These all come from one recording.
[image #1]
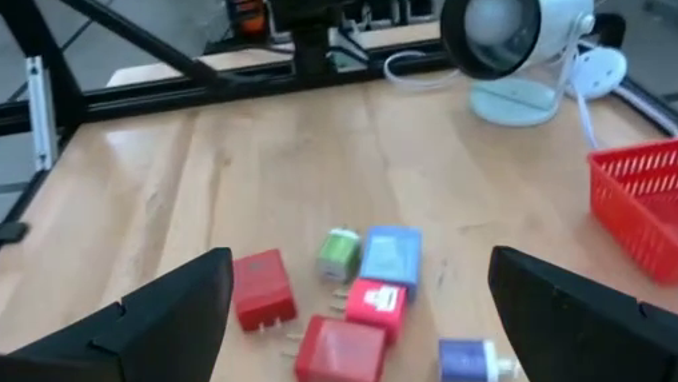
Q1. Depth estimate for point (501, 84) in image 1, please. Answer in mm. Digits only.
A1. 550

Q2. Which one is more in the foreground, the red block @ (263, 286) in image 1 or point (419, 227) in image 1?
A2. red block @ (263, 286) in image 1

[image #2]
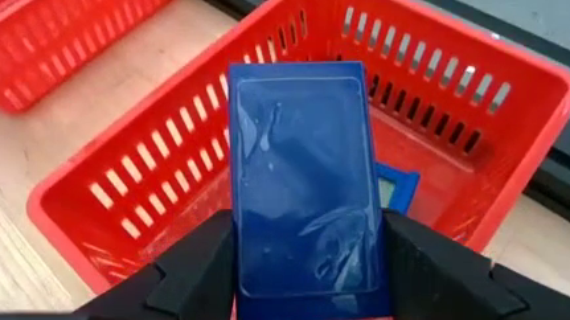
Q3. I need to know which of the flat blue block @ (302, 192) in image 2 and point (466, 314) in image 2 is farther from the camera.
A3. flat blue block @ (302, 192) in image 2

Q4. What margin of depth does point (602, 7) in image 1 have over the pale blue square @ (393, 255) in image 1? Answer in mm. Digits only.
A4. 2429

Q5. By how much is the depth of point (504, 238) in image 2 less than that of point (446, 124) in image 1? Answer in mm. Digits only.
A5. 345

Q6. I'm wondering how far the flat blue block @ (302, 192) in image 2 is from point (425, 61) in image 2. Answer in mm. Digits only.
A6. 109

